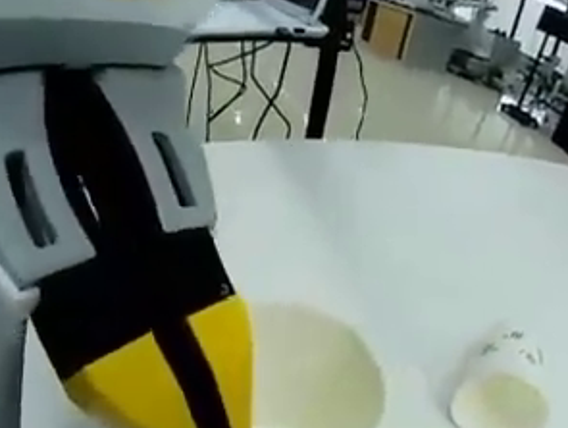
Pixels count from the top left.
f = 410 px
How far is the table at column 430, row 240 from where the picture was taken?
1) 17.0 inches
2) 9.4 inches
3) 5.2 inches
1

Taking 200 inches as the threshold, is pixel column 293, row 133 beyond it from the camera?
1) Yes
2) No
2

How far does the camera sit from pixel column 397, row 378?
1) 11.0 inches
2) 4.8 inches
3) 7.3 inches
1

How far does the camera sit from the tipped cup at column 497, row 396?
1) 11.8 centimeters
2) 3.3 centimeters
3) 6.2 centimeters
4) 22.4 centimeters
4

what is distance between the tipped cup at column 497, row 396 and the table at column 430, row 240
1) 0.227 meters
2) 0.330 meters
1

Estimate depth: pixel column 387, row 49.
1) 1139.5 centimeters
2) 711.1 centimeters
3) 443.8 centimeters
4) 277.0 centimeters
3

